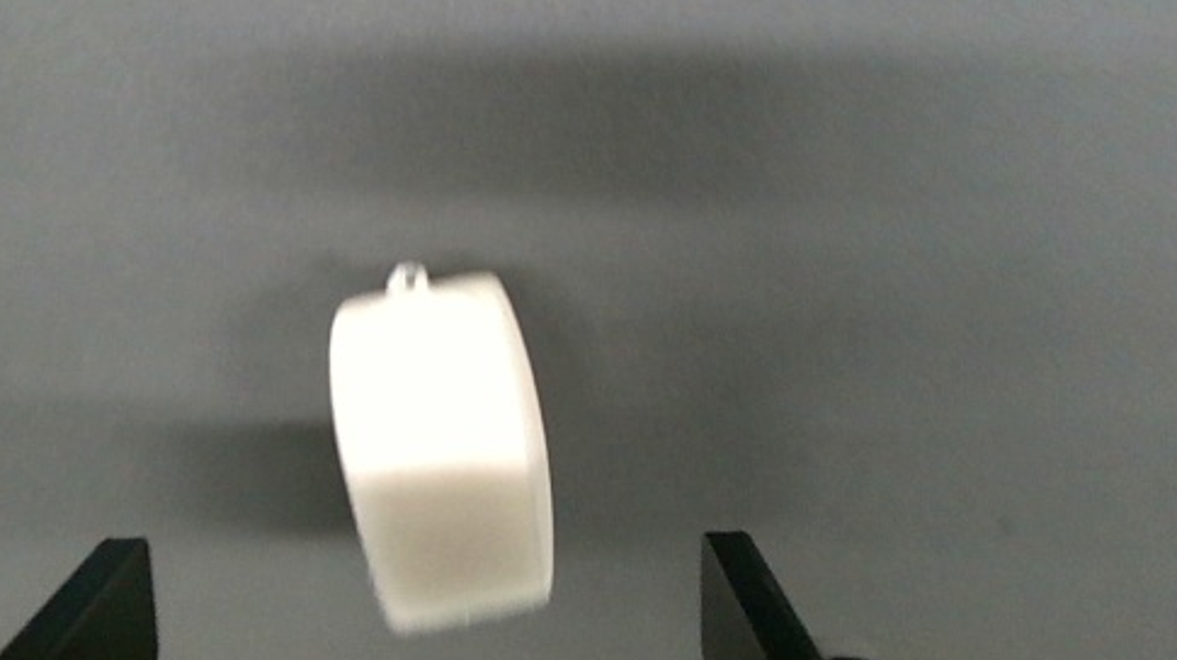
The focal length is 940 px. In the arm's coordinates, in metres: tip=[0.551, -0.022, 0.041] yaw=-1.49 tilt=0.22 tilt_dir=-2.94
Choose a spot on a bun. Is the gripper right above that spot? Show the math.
Bun: pixel (440, 450)
Going straight down, the gripper lands at: (432, 575)
Gap right in the picture: about 0.002 m
Gap up in the picture: about 0.025 m
Picture right, in the arm's axes = (cos(yaw), sin(yaw)) = (cos(-1.49), sin(-1.49)) = (0.081, -0.997)
Picture up, in the arm's axes = (-sin(yaw), cos(yaw)) = (0.997, 0.081)
Move = gap right * picture right + gap up * picture up = 0.002 * (0.081, -0.997) + 0.025 * (0.997, 0.081) = (0.025, 0.000) m
New position = tip + move = (0.551, -0.022) + (0.025, 0.000) = (0.576, -0.022) m
Distance to move = sqrt(0.025^2 + 0.000^2) = 0.025 m
Lined up (within 0.02 m)? 0.025 >= 0.02, so no
